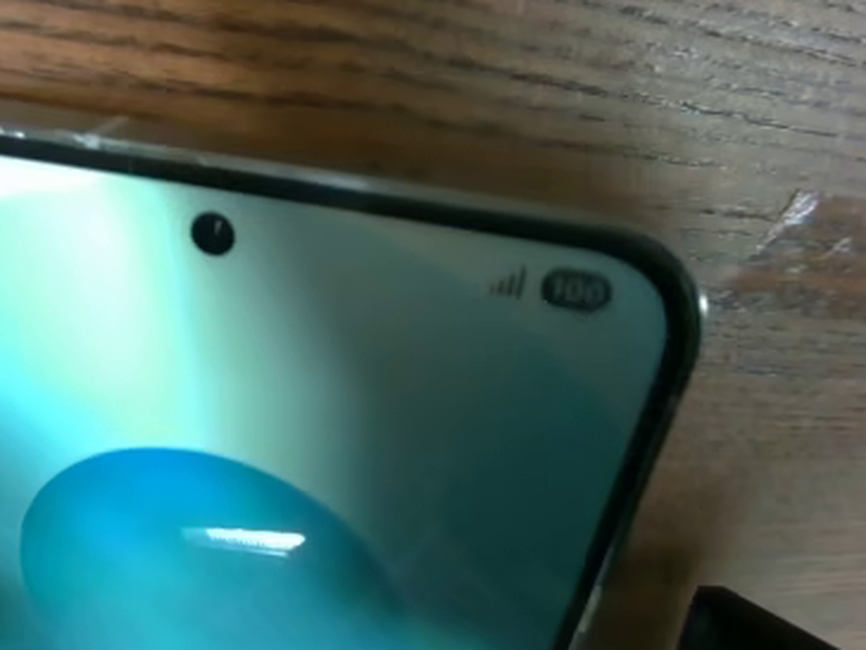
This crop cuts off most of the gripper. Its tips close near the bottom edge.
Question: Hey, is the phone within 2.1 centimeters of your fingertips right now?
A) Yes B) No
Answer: B

